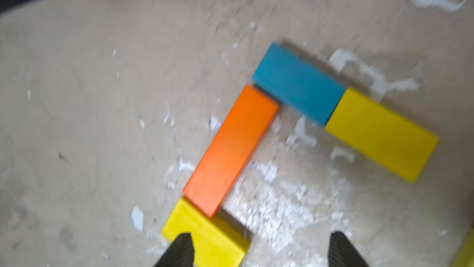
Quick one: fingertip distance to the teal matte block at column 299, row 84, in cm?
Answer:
Estimated at 10.5 cm.
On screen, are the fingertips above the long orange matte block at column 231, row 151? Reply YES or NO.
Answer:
NO.
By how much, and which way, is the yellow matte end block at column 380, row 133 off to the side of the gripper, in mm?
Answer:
For the yellow matte end block at column 380, row 133: 77 mm to the right.
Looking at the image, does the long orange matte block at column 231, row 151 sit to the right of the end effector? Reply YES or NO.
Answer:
NO.
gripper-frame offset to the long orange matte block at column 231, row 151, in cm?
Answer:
The hand-frame displacement from the fingertips to the long orange matte block at column 231, row 151 is 2.0 cm to the left, 2.3 cm down and 8.6 cm forward.
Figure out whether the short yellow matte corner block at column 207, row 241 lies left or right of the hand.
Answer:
Confirmed: left.
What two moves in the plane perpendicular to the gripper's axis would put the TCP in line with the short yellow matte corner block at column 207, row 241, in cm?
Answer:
The alignment correction needed for the short yellow matte corner block at column 207, row 241 in the gripper's frame is 3.6 cm to the left and 7.5 cm down.
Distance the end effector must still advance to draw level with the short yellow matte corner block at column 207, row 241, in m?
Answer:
0.057 m.
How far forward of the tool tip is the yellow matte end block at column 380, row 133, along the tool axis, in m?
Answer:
The yellow matte end block at column 380, row 133 is 0.073 m ahead.
